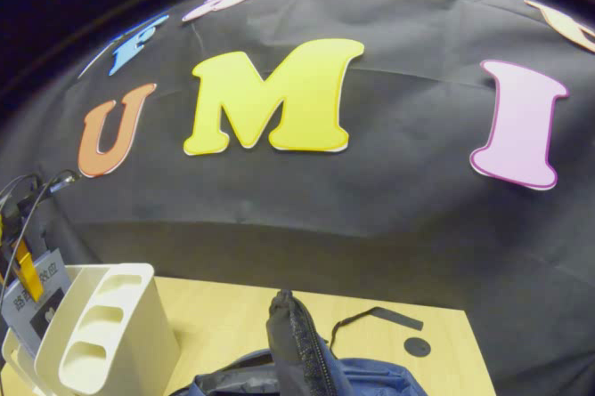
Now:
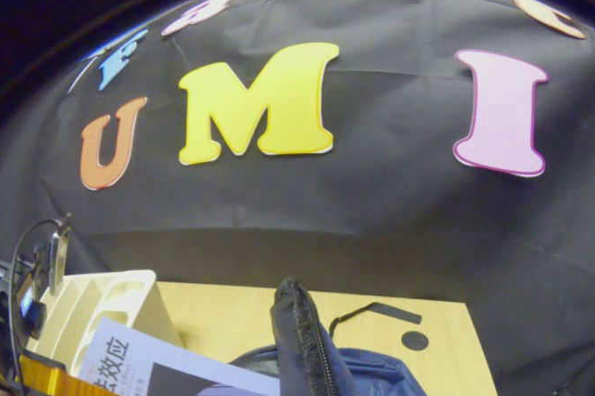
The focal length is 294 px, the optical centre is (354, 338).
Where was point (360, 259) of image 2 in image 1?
[364, 262]
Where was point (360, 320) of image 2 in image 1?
[362, 324]
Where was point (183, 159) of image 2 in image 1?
[188, 149]
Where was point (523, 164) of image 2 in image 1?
[536, 177]
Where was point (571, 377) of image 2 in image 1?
[563, 385]
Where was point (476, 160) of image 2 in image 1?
[491, 170]
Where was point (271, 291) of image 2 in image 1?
[269, 295]
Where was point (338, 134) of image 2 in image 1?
[354, 134]
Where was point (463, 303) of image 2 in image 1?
[463, 310]
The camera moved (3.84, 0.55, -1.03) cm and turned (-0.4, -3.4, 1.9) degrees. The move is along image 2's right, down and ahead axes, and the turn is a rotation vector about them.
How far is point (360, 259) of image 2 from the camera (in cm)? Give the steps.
Match in image 1: (364, 262)
Lens distortion: too large to triangulate
Depth ~ 60.6 cm
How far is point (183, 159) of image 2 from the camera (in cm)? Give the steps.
Match in image 1: (188, 149)
Lens distortion: too large to triangulate
Depth ~ 46.2 cm
